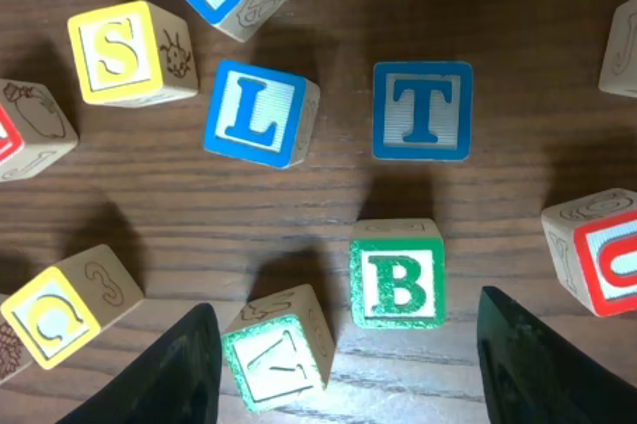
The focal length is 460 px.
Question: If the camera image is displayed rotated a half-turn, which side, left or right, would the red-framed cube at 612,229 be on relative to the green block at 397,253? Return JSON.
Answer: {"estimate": "left"}

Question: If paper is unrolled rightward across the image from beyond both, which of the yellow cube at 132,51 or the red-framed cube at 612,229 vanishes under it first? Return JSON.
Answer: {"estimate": "the yellow cube"}

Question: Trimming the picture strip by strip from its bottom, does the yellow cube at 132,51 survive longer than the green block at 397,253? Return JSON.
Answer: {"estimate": "yes"}

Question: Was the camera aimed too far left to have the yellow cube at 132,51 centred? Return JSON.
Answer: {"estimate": "no"}

